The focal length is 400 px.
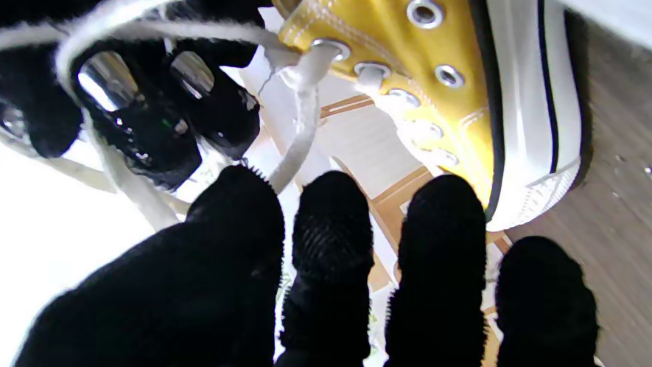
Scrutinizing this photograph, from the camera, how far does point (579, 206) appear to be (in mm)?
182

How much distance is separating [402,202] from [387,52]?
351 mm

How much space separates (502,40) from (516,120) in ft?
0.098

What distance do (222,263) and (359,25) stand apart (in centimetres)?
6.7

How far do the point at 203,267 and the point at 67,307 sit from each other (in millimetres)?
21

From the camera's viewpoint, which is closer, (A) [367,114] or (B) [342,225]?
(B) [342,225]

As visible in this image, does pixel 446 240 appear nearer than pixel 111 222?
Yes

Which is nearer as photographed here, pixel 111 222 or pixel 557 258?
pixel 557 258

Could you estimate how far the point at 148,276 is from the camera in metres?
0.066

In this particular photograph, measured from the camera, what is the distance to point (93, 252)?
1.791 feet

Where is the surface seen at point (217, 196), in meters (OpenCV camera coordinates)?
(-0.023, 0.003, 0.085)

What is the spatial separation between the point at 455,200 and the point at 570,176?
0.081 m

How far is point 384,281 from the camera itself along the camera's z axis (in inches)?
16.45

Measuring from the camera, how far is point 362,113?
0.516 m

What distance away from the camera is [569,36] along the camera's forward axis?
4.70 inches

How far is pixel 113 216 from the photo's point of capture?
0.558m

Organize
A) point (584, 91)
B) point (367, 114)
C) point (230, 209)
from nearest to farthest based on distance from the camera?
1. point (230, 209)
2. point (584, 91)
3. point (367, 114)

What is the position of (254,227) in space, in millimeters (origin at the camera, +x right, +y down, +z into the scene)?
(-15, 9, 82)

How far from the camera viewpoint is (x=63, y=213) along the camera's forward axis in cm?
59.0

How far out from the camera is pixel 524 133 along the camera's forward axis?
5.09 inches

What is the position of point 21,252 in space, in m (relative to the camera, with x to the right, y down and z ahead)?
(-0.461, 0.104, 0.592)

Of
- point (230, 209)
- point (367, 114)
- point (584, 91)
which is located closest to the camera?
point (230, 209)
